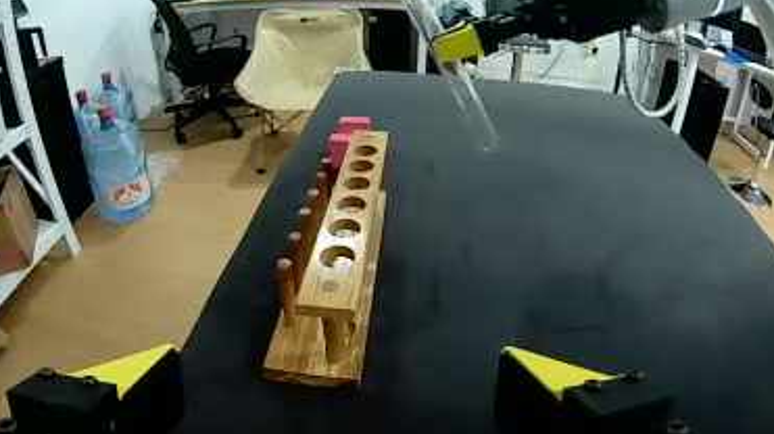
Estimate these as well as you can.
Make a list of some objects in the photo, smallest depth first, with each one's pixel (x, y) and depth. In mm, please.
1. wooden test tube rack: [328, 270], 270 mm
2. blue water bottle: [113, 153], 1603 mm
3. beige chair: [297, 55], 2029 mm

